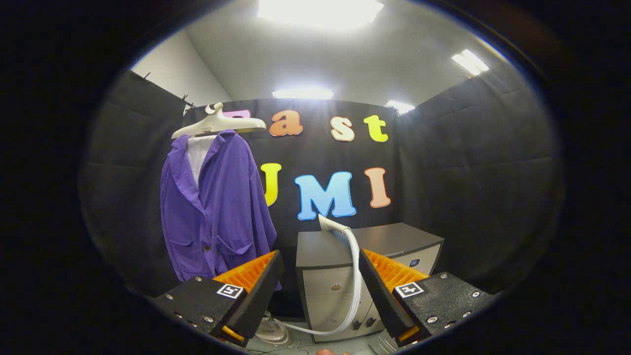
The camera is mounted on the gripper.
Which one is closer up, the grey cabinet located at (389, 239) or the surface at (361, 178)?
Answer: the grey cabinet located at (389, 239)
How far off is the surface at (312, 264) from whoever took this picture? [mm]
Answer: approx. 376 millimetres
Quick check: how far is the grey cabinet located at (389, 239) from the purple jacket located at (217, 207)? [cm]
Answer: approx. 55.2 centimetres
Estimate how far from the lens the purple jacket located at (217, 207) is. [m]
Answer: approx. 0.355 metres
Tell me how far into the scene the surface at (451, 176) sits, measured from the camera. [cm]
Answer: approx. 72.0 centimetres
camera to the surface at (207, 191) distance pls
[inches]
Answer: approx. 14.1 inches
